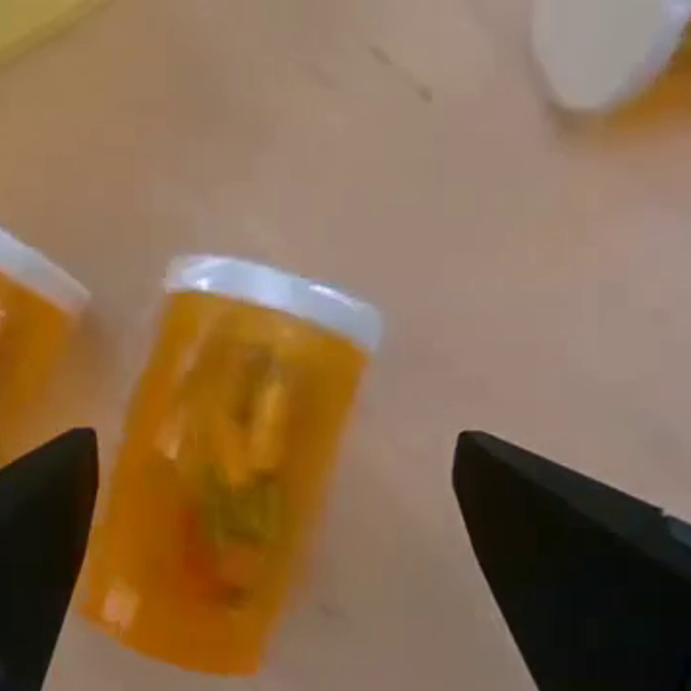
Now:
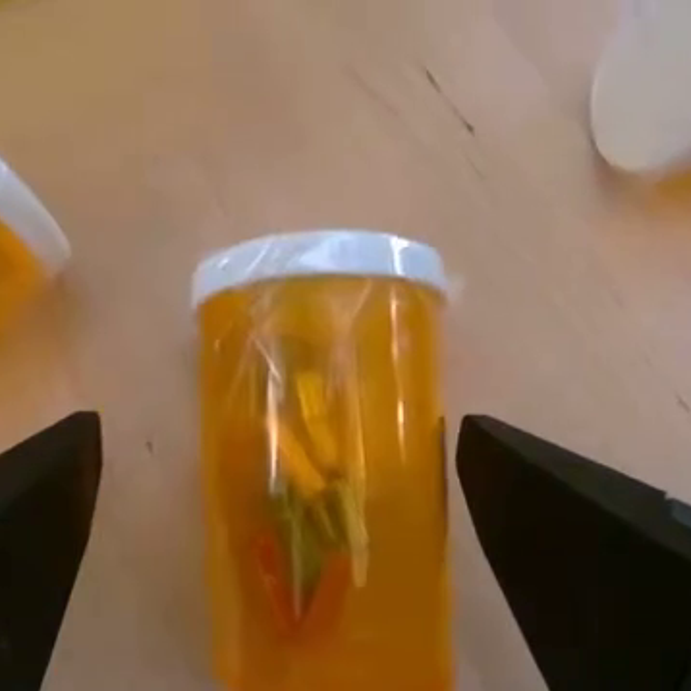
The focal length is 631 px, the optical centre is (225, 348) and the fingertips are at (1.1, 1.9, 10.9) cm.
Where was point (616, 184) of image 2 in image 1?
[571, 122]
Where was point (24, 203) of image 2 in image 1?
[45, 271]
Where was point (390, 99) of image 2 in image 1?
[347, 82]
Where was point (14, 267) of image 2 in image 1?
[45, 321]
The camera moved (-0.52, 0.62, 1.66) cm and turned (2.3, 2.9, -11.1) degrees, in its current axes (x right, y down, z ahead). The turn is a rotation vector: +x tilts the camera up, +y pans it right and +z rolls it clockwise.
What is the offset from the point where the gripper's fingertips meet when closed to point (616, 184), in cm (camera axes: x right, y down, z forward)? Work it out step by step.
Match in image 1: (571, 122)
Lens distortion: small
Corrected for the turn = (571, 122) rotated by (-2.3, -2.9, 11.1) degrees = (560, 220)
Shift in x = 560 - 616 = -56 px
Pixels from centre = 560 - 225 = 335 px
Depth = (focal length · move right - pixels from centre · move ahead) / shift = (631 · (-0.52) - 335 · 1.66) / (-56) = (-328.12 - 556.1) / (-56) = -884.22 / (-56) = 15.8 cm
Right of the camera = (x - centre x) · depth / focal length = (616 - 225) · 15.8 / 631 = 9.8 cm
Down from the camera = (y - centre y) · depth / focal length = (184 - 348) · 15.8 / 631 = -4.1 cm
Offset = (right, down, depth) - fingertips = (9.8, -4.1, 15.8) - (1.1, 1.9, 10.9) = (8.7, -6.0, 4.9) cm
Is that point where the fingertips would close? no
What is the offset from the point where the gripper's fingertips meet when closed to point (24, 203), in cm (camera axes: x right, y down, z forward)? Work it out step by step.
Match in image 1: (45, 271)
Lens distortion: small
Corrected for the turn = (45, 271) rotated by (-2.3, -2.9, 11.1) degrees = (27, 259)
Shift in y = 259 - 203 = 56 px
Pixels from centre = 259 - 348 = -89 px
Depth = (focal length · move down - pixels from centre · move ahead) / shift = (631 · 0.62 - (-89) · 1.66) / 56 = (391.22 - (-147.74)) / 56 = 538.96 / 56 = 9.6 cm
Right of the camera = (x - centre x) · depth / focal length = (24 - 225) · 9.6 / 631 = -3.1 cm
Down from the camera = (y - centre y) · depth / focal length = (203 - 348) · 9.6 / 631 = -2.2 cm
Offset = (right, down, depth) - fingertips = (-3.1, -2.2, 9.6) - (1.1, 1.9, 10.9) = (-4.2, -4.1, -1.3) cm
Is that point where the fingertips would close? no
